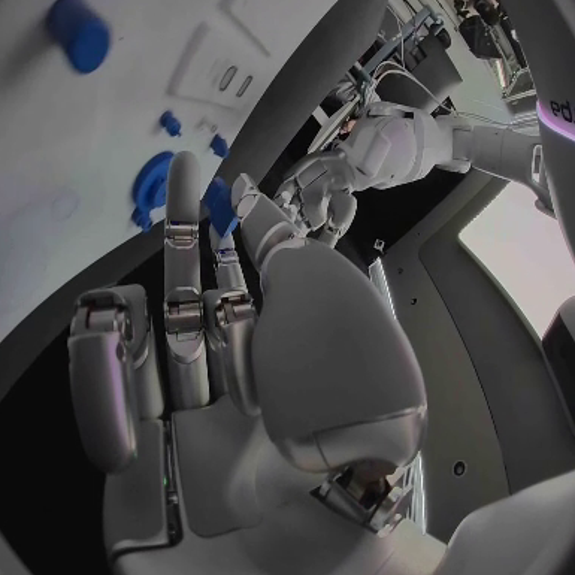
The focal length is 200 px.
Please identify which of the surface at (453, 232) and the surface at (156, 84) is nearest the camera. Answer in a sentence.
Looking at the surface at (453, 232) and the surface at (156, 84), the camera sits closer to the surface at (156, 84).
Of the surface at (447, 321) and the surface at (438, 250), which is a longer way from the camera? Answer in a sentence.
Comparing how far the surface at (447, 321) and the surface at (438, 250) are from the camera, the farther is the surface at (438, 250).
Has the surface at (384, 226) got more than 20 ft of space between it and the camera?
No
Work out how far the surface at (280, 127) is from the camera's viewpoint. Measure in feet. Answer in a sentence.
The distance from the camera to the surface at (280, 127) is 1.4 ft.
what is distance of the surface at (374, 256) to the camera
Measure in feet. Answer in a sentence.
In this image, the depth of the surface at (374, 256) is roughly 10.7 ft.
